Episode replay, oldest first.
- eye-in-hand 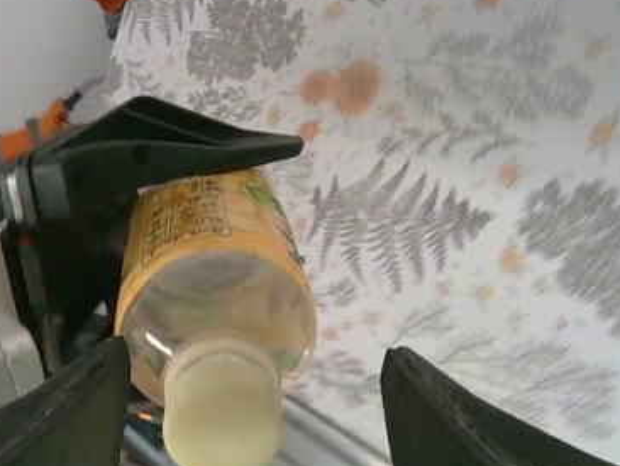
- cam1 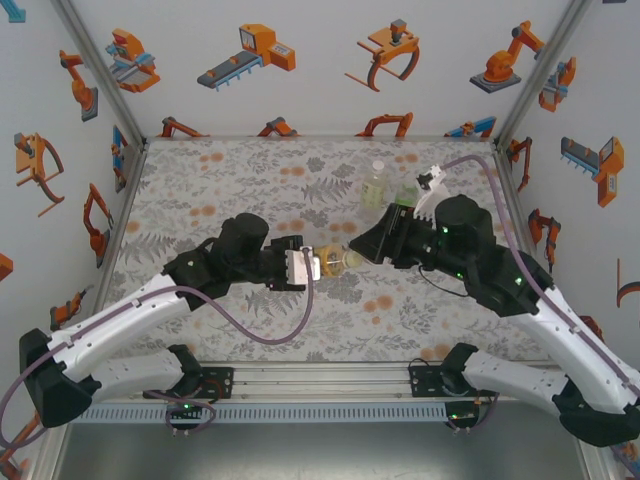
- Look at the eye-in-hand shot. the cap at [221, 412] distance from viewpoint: 6.2 inches
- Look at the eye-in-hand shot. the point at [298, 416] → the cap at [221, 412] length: 15.7 inches
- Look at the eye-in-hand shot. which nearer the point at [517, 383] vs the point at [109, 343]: the point at [109, 343]
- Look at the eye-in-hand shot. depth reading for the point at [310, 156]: 22.6 inches
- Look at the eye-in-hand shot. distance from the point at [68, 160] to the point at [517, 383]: 13.0 inches
